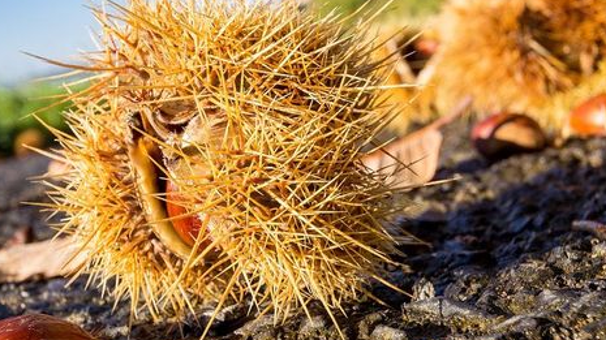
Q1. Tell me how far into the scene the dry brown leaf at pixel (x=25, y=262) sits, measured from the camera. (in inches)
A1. 10.5

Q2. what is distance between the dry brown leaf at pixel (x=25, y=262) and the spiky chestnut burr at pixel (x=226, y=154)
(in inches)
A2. 3.9

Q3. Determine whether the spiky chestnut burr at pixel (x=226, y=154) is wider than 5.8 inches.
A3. no

